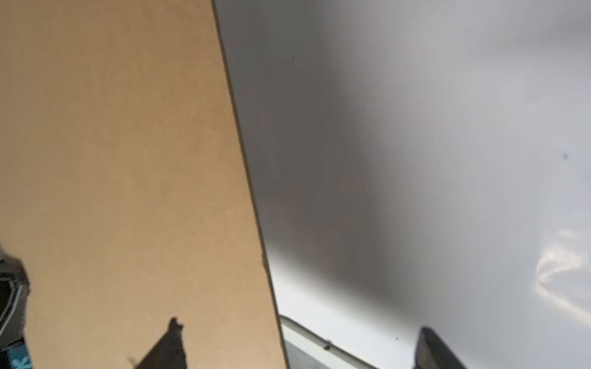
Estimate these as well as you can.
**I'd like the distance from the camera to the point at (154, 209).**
around 157 mm

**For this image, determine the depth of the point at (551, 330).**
around 173 mm

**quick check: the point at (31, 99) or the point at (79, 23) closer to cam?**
the point at (79, 23)

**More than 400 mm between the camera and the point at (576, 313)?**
no

